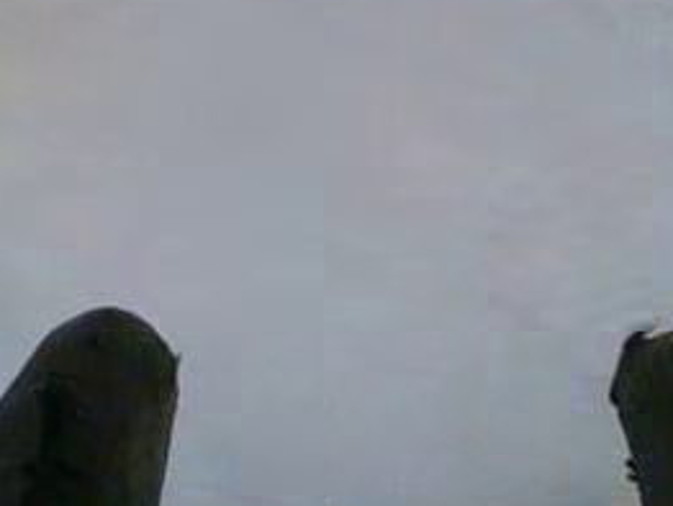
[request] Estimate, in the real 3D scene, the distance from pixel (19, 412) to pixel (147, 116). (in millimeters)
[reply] 356 millimeters.
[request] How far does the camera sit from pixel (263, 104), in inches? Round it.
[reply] 17 inches.
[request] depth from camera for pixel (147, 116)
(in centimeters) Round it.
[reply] 43 centimeters.
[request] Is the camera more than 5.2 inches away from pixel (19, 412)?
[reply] No.
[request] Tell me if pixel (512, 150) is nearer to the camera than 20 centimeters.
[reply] No.
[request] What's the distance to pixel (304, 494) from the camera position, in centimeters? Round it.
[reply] 32 centimeters.
